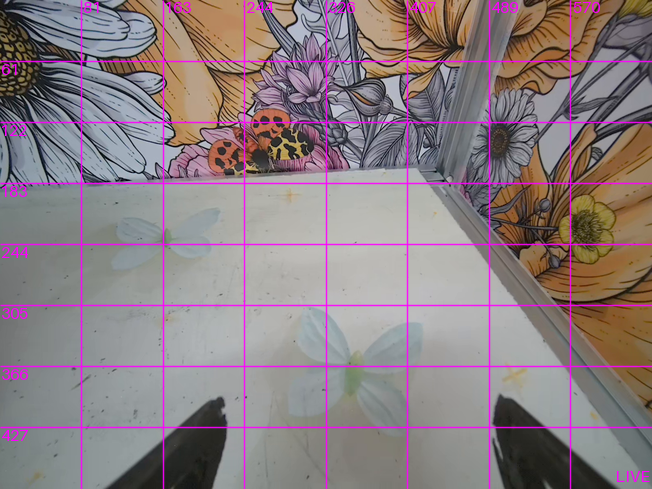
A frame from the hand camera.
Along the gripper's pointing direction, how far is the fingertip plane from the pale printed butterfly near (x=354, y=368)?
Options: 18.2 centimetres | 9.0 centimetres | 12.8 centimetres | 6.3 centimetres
9.0 centimetres
